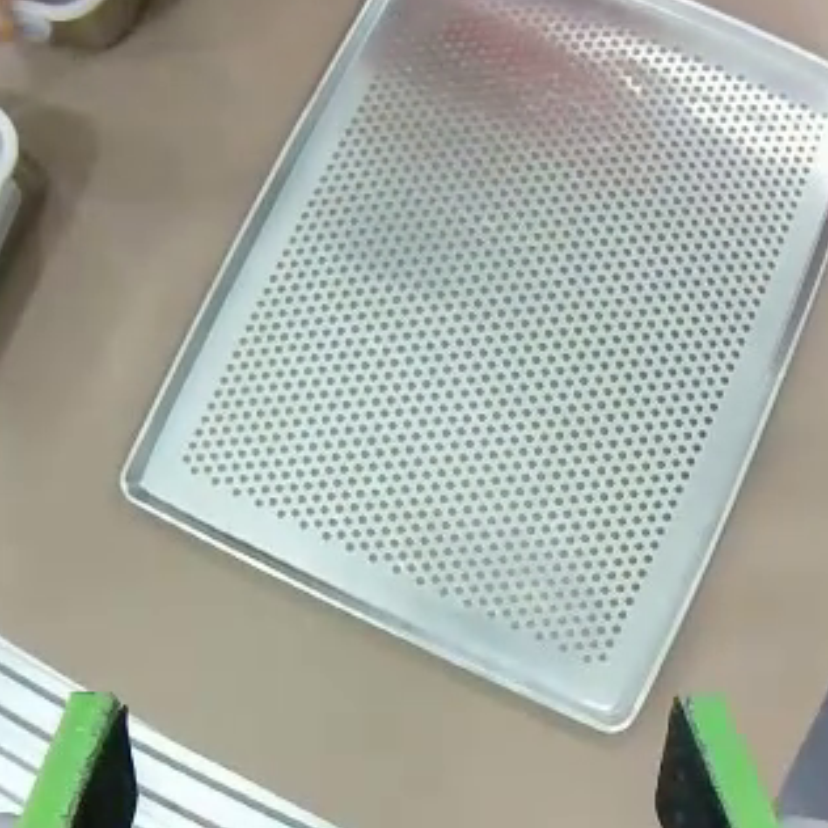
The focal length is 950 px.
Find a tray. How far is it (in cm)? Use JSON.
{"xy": [467, 394], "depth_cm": 51.0}
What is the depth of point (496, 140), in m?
0.526
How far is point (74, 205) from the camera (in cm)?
55.0
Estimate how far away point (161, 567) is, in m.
0.518
